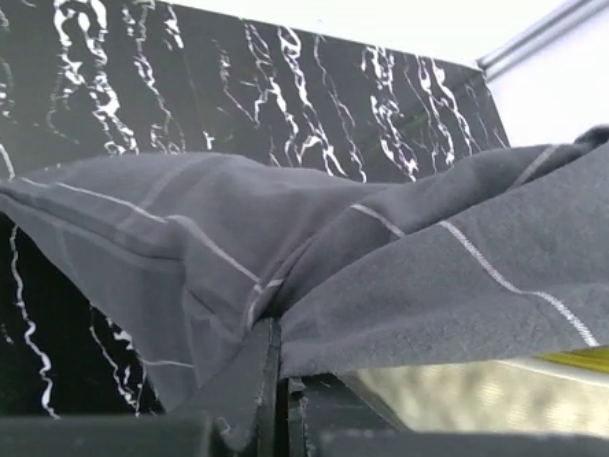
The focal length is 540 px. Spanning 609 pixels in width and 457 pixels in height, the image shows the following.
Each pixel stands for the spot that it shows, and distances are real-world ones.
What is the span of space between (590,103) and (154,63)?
606mm

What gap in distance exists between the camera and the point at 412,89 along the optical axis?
2.200 ft

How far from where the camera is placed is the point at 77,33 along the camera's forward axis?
40.7cm

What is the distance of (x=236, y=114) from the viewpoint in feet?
1.566

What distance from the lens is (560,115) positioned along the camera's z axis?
0.786 m

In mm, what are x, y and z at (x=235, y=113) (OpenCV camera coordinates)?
(-61, -100, 477)

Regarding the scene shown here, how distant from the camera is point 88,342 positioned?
330mm

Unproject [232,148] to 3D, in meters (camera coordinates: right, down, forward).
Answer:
(-0.061, -0.067, 0.460)

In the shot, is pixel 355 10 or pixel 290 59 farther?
pixel 355 10

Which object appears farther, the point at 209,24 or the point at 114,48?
the point at 209,24

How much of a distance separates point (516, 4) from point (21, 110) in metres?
0.627

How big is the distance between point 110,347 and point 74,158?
0.134 m

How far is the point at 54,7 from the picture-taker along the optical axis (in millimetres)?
402

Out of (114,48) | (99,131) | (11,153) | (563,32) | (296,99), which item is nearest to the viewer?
(11,153)

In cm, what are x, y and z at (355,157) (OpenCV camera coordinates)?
(5.2, -7.2, 55.8)

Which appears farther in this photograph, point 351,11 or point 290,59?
point 351,11

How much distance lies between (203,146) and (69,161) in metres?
0.111

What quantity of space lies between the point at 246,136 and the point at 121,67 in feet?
0.377

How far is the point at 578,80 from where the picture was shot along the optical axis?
0.767 meters

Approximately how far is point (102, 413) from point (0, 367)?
65 mm

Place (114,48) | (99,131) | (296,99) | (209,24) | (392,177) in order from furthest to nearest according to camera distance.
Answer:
1. (392,177)
2. (296,99)
3. (209,24)
4. (114,48)
5. (99,131)

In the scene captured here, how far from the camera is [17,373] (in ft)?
0.983

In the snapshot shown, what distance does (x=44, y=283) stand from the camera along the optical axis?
0.327 m
